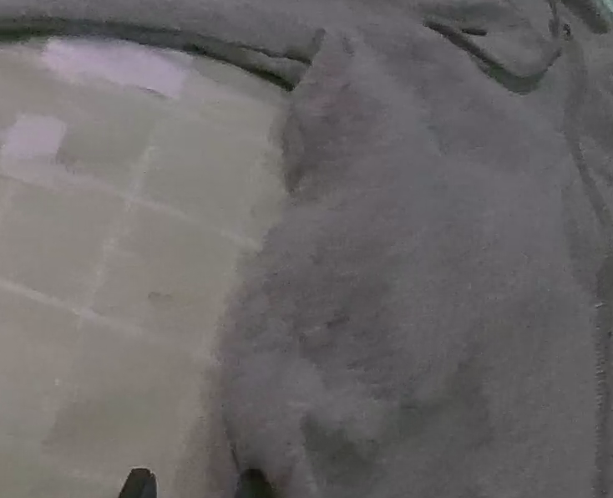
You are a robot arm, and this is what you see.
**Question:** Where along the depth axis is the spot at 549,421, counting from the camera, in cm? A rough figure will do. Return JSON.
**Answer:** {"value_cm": 22}

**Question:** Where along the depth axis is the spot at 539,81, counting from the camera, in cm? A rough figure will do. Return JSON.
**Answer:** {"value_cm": 33}

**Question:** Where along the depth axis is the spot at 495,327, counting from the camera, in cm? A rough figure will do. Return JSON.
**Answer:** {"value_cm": 22}

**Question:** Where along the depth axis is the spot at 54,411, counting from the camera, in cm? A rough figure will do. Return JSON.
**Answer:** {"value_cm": 16}

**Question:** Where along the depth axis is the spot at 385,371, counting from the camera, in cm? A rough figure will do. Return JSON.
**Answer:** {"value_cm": 19}

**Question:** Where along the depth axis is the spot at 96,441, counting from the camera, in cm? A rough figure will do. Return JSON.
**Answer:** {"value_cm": 16}

